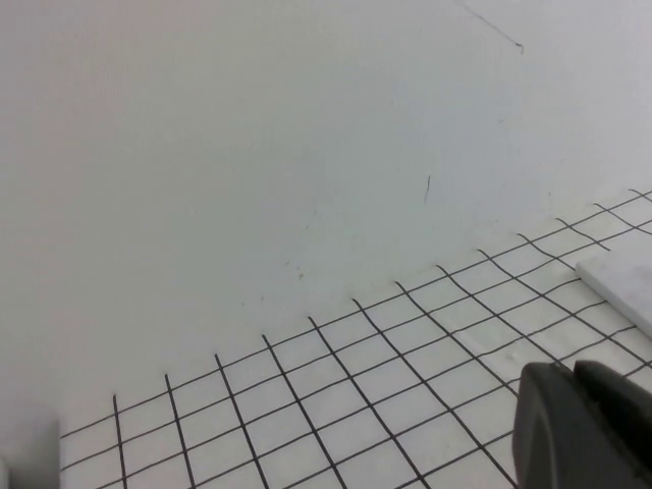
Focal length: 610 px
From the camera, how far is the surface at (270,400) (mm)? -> Maybe 544mm.
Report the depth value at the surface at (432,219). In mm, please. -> It's 645mm away.
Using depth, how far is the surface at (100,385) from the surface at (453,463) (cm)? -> The distance is about 34.6cm.
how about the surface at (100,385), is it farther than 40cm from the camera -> Yes
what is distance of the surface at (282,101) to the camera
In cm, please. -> It's 52.0cm away.
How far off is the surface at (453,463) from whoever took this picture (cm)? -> Around 43.9cm.
